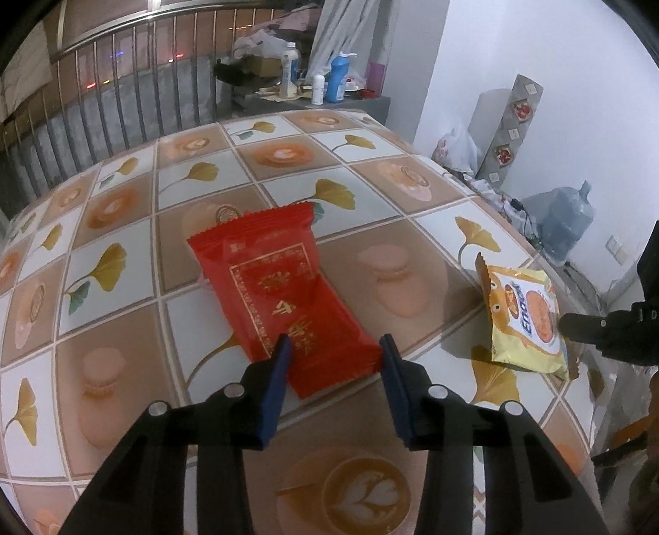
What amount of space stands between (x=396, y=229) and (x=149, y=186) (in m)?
0.251

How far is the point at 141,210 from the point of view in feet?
0.638

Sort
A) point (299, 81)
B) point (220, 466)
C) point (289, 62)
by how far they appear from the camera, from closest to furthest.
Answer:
point (220, 466) < point (289, 62) < point (299, 81)

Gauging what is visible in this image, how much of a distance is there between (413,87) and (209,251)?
1.270 meters

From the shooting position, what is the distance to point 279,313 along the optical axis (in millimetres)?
123

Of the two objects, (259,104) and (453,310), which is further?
(259,104)

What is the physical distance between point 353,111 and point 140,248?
43.5 centimetres

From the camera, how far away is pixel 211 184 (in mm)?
225

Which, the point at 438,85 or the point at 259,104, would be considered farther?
the point at 438,85

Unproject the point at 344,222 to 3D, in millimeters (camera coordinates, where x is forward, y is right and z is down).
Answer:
(201, 12, -35)

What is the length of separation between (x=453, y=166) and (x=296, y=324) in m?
1.411

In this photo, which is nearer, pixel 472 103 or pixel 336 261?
pixel 336 261

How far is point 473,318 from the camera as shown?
0.153 m

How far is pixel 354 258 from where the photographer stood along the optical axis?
0.177m

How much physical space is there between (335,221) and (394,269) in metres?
0.060

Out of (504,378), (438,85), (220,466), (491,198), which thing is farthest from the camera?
(491,198)

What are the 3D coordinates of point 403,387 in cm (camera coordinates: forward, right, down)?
(7.8, 2.5, 3.9)

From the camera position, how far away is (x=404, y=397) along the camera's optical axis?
73 millimetres

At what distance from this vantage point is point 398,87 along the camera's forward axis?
101.9 cm

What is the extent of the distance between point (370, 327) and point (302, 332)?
4.3 cm

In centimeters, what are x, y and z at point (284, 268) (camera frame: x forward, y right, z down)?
(12.9, -2.2, 0.0)

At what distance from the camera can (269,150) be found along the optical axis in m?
0.279

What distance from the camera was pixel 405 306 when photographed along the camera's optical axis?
154 mm
